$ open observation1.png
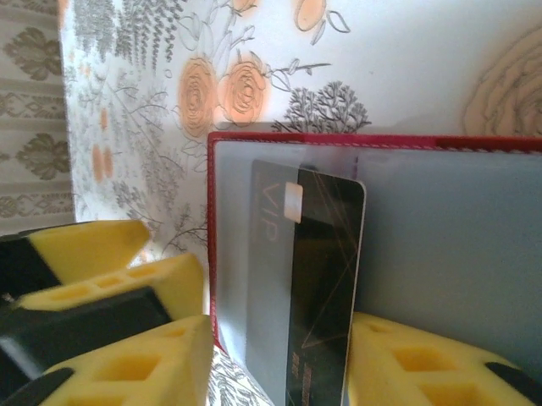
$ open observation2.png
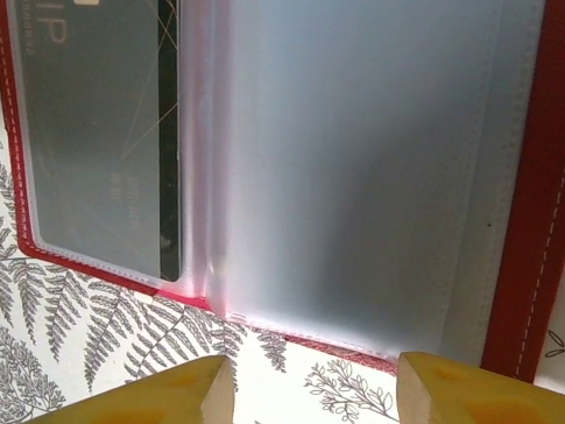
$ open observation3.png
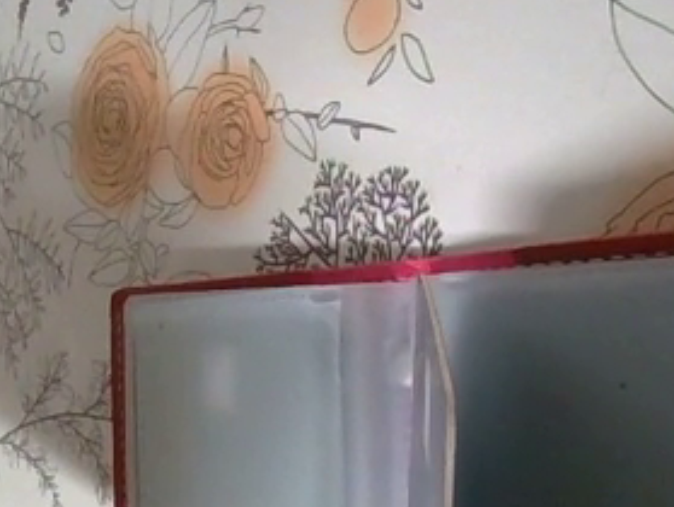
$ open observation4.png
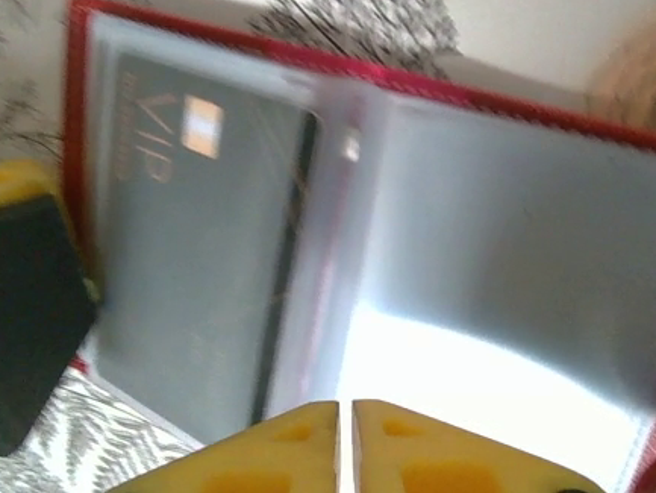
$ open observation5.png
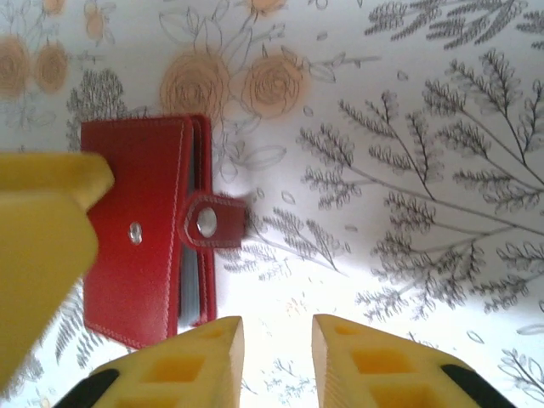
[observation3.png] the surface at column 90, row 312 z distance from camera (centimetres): 22.1
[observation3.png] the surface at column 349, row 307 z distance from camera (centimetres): 13.6
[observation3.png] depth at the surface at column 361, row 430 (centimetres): 13.1
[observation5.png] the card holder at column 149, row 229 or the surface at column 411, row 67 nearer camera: surface at column 411, row 67
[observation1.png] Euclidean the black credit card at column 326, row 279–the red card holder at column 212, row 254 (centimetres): 8.3
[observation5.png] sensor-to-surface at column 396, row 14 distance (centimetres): 12.1
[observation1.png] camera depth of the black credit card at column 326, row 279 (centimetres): 9.5
